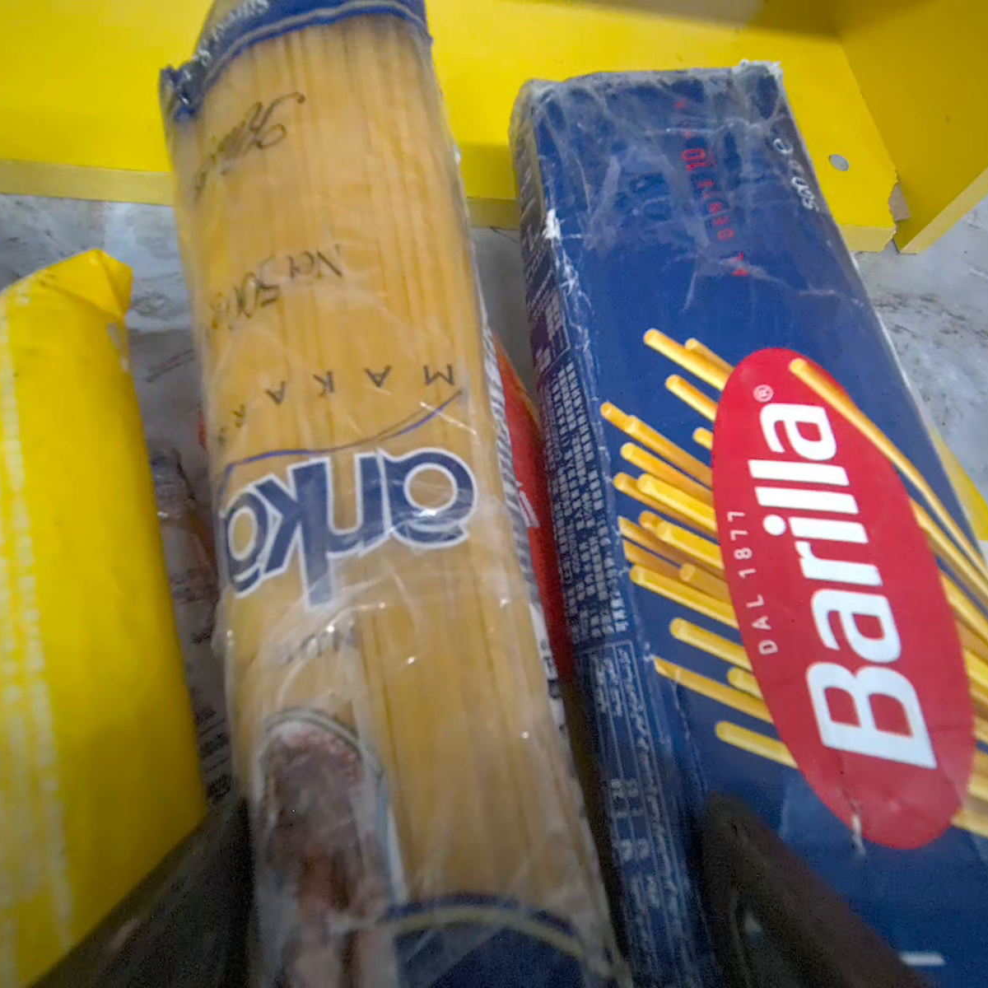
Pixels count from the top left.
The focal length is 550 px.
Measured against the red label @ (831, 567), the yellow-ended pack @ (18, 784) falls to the left in the image.
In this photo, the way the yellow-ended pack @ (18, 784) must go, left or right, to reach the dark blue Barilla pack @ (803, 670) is right.
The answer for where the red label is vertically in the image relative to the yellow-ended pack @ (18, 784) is up.
